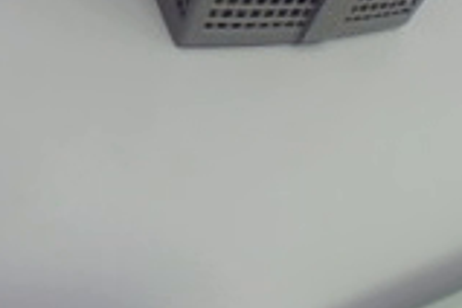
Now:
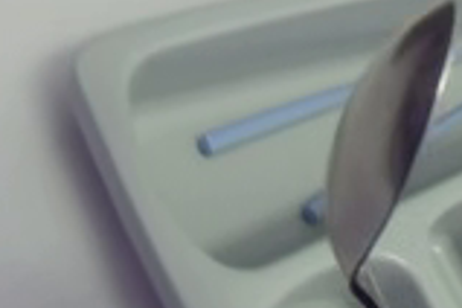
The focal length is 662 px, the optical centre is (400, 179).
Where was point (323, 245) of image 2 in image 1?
out of view
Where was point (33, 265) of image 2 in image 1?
out of view
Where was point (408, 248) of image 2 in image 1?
out of view
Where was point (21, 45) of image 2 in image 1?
out of view
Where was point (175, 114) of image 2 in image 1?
out of view
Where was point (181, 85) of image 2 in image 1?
out of view
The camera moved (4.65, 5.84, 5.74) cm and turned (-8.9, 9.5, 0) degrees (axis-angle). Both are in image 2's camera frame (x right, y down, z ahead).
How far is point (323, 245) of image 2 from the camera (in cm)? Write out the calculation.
Same point in image 1: out of view, so can't triangulate
Depth by eye ≈ 18.7 cm
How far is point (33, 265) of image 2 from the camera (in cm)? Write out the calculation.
Same point in image 1: out of view, so can't triangulate
Depth by eye ≈ 17.0 cm
